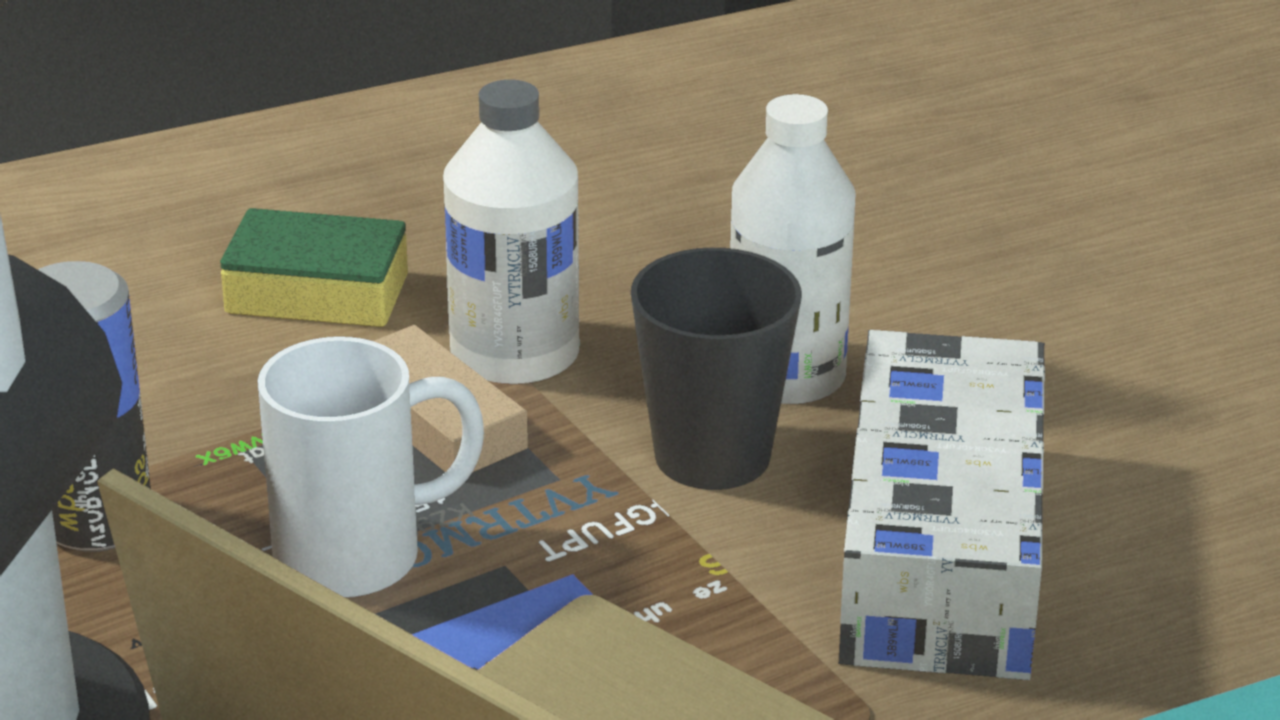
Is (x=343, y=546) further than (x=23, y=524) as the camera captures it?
Yes

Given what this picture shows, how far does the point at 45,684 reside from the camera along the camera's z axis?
1.17 m

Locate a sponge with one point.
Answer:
(314, 267)

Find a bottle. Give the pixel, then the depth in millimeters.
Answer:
[802,236], 1411 millimeters

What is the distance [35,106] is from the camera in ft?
11.48

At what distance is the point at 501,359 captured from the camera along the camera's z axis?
1.47 meters

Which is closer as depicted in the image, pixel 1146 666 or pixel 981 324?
pixel 1146 666

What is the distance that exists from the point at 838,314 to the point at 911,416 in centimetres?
12.0

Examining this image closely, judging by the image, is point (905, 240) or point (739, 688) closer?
point (739, 688)

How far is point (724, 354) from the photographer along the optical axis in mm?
1346

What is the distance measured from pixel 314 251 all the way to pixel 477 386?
0.15 m

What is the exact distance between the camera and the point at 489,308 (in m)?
1.45

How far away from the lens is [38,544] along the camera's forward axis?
1.13 m

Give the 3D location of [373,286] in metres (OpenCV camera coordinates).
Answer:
(-0.140, -0.039, 1.509)

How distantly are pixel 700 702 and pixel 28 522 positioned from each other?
0.31 metres

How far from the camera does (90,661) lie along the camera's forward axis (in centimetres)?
123.5

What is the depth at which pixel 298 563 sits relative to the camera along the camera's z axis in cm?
132.5

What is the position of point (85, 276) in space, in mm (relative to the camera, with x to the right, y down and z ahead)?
(-253, -38, 1309)

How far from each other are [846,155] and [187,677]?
0.72 meters
